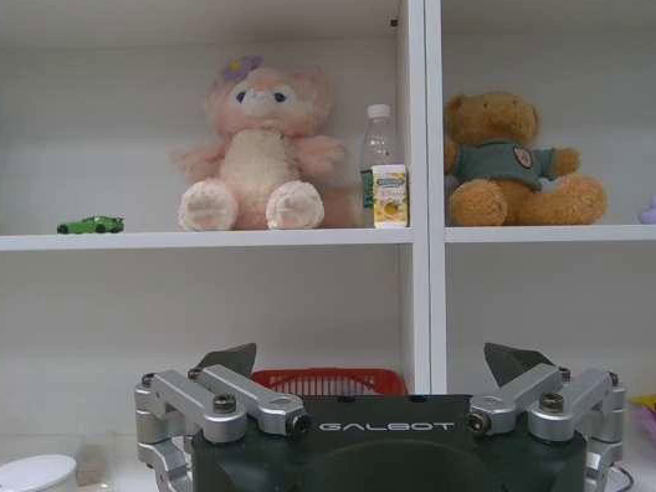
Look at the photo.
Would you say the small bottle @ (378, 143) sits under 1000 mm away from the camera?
yes
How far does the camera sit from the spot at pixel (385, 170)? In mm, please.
about 609 mm
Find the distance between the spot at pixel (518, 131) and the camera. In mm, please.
about 696 mm
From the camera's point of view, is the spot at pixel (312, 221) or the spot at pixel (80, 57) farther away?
the spot at pixel (80, 57)
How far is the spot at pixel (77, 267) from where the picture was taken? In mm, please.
about 853 mm
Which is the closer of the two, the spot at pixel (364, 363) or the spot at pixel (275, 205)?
the spot at pixel (275, 205)
